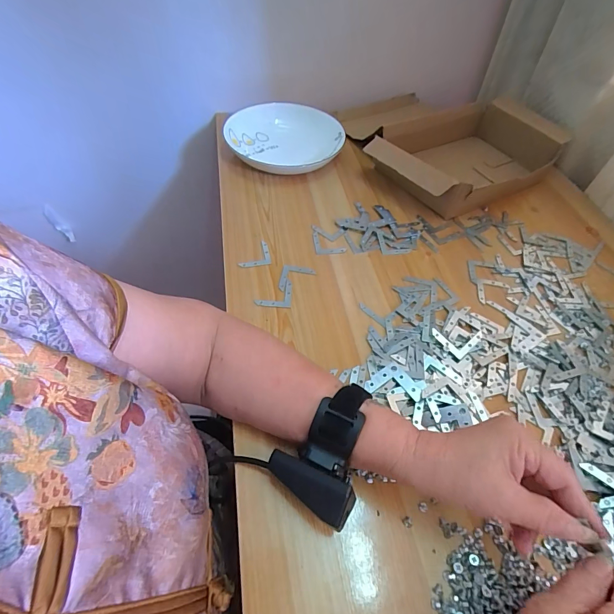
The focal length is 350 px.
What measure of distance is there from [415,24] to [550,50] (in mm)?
246

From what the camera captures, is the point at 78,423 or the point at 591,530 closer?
the point at 78,423

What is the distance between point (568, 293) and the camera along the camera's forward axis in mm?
462

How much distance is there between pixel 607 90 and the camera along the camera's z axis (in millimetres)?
590

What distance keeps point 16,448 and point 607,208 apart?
78.4 centimetres

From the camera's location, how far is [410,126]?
0.615m

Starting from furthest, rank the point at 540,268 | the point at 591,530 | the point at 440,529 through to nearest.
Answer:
the point at 540,268
the point at 440,529
the point at 591,530

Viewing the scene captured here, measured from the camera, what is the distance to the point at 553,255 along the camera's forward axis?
0.509 meters

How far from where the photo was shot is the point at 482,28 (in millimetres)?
800

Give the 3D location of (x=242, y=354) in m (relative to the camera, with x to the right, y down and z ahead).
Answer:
(-0.054, 0.040, 0.290)

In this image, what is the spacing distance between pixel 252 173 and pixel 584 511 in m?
0.550

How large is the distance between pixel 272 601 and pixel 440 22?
929 mm

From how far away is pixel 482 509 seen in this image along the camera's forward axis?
21.7cm

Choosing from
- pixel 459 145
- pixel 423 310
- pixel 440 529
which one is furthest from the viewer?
pixel 459 145

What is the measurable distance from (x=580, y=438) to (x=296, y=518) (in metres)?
0.280

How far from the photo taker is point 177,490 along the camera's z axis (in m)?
0.192

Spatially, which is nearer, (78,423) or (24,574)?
(24,574)

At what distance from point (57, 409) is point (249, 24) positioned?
0.690 m

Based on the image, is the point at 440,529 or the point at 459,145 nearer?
the point at 440,529

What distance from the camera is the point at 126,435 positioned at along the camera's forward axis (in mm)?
180

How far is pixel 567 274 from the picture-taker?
0.486 m

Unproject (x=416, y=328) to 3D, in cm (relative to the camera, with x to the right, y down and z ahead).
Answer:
(12.6, 2.5, 40.5)

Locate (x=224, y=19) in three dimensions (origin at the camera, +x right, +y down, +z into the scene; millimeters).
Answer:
(-158, -548, 670)
